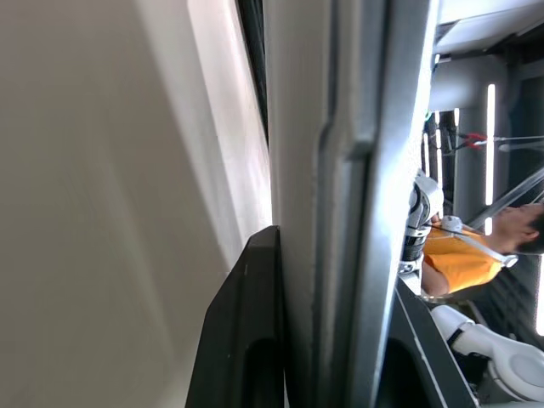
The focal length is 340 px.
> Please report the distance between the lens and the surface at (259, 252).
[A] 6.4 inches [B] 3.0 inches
[B]
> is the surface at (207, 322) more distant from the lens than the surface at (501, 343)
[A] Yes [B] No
[B]
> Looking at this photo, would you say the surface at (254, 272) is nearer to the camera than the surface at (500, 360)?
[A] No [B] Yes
[B]
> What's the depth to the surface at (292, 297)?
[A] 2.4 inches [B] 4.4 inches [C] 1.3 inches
[A]
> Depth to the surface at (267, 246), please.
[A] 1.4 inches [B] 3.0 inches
[B]
